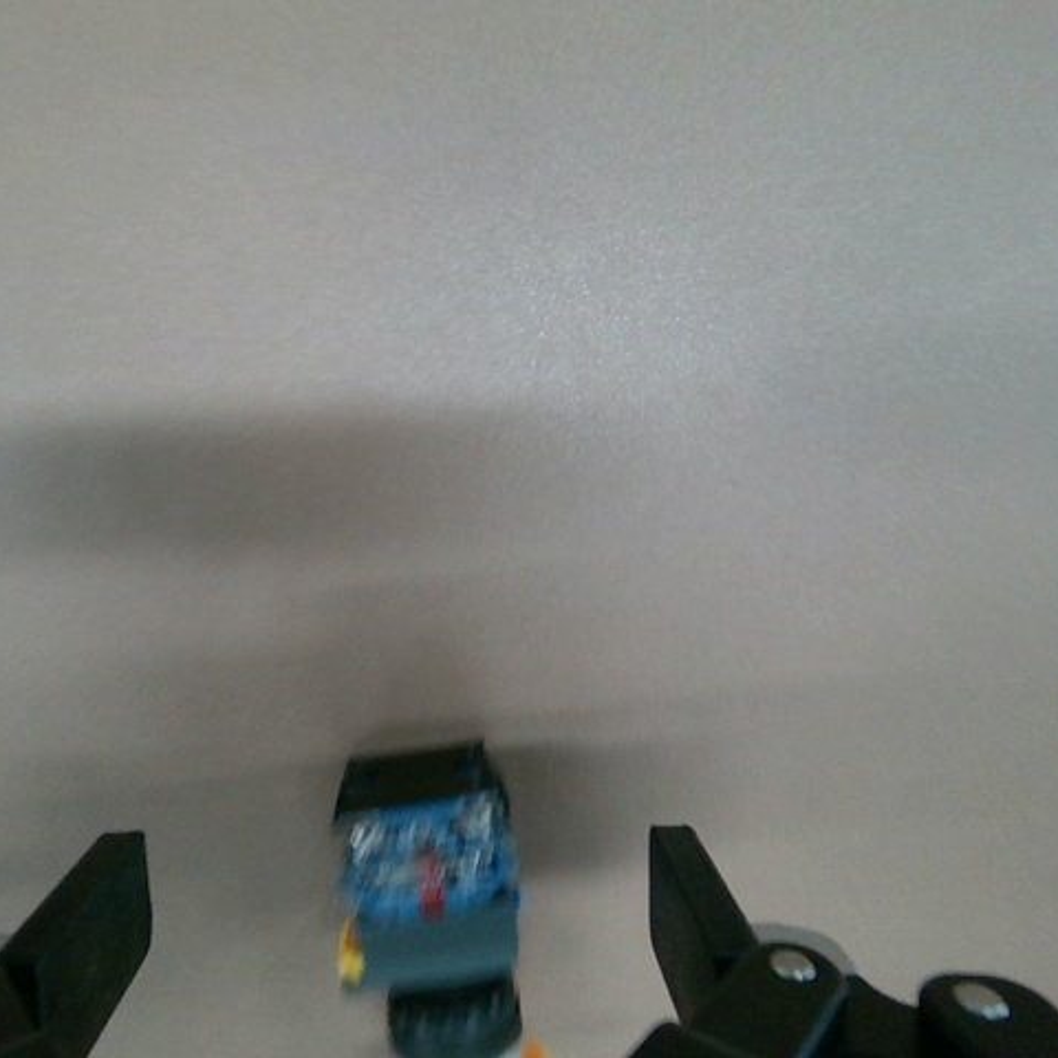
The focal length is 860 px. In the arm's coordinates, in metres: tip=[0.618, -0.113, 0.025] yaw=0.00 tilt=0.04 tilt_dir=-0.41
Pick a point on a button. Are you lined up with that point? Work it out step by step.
Button: at (428, 882)
Where the gripper would land: (398, 842)
Error right in the image ≈ 0.006 m
Error up in the image ≈ -0.008 m
Image right, in the arm's axes = (cos(yaw), sin(yaw)) = (cos(0.00), sin(0.00)) = (1.000, 0.000)
Image up, in the arm's axes = (-sin(yaw), cos(yaw)) = (0.000, 1.000)
Move = error right × image right + error up × image up = 0.006 × (1.000, 0.000) + (-0.008) × (0.000, 1.000) = (0.006, -0.008) m
Goal = tip + move = (0.618, -0.113) + (0.006, -0.008) = (0.624, -0.121) m
Length of the move = √(0.006² + (-0.008)²) = 0.010 m
Lined up (within 0.02 m)? 0.010 < 0.02, so yes
